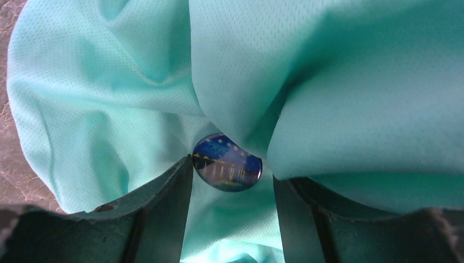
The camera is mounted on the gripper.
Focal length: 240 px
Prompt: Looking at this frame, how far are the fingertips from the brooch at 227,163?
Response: 10 millimetres

